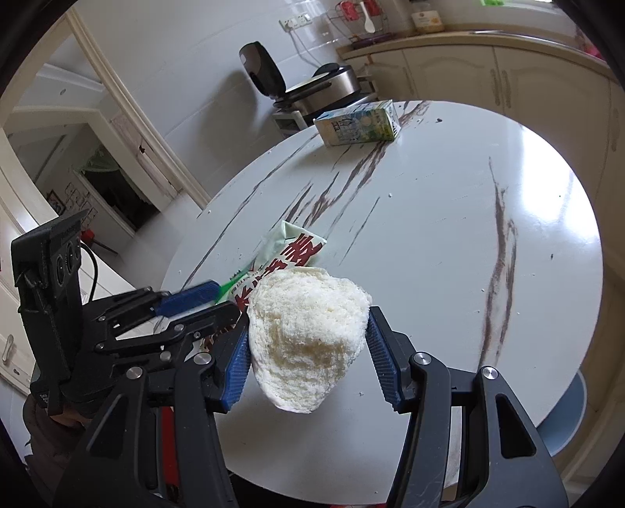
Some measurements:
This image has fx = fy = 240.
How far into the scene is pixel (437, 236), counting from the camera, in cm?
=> 16.2 centimetres
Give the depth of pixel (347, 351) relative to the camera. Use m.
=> 0.093 metres
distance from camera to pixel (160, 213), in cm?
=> 378.0 centimetres
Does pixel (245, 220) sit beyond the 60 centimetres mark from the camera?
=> no
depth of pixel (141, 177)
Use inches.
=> 128.0 inches
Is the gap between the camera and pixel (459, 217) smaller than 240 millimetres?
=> yes
